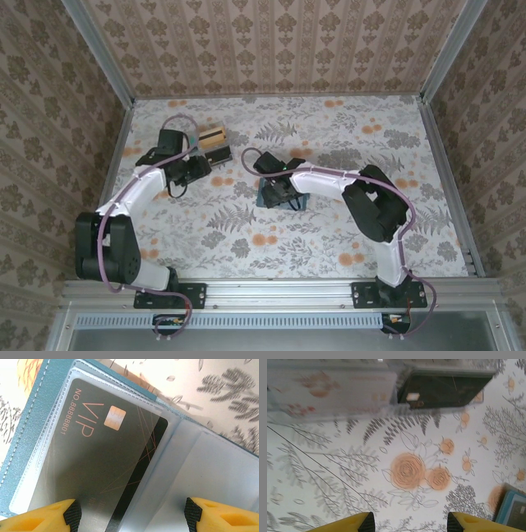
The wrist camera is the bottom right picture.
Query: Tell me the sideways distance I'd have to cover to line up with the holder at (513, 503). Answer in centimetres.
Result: I'd say 14.6 cm to the right.
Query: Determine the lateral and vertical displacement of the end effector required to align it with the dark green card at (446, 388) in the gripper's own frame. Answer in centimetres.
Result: Roughly 3.3 cm to the right and 5.8 cm up.
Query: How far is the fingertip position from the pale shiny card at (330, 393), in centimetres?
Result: Distance is 10.4 cm.
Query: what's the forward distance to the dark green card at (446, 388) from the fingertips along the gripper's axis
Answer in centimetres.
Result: Still 10.0 cm.
